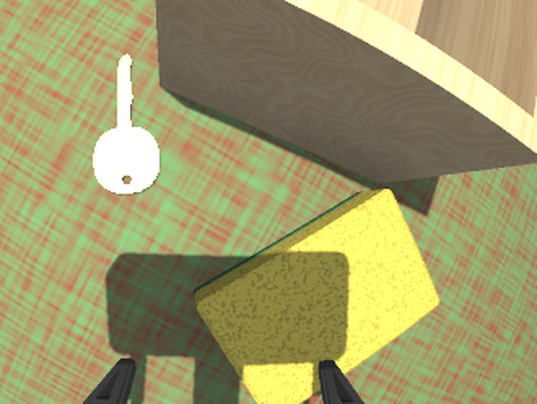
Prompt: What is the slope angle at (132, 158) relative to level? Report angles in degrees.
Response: Approximately 0°

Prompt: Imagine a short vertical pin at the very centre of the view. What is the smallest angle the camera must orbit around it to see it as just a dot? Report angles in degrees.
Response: Approximately 14°

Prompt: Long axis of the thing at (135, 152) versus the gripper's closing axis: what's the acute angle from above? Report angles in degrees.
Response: Approximately 87°

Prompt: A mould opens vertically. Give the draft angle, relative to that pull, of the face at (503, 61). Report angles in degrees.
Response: Approximately 0°

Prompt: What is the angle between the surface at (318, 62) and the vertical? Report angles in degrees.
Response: Approximately 0°

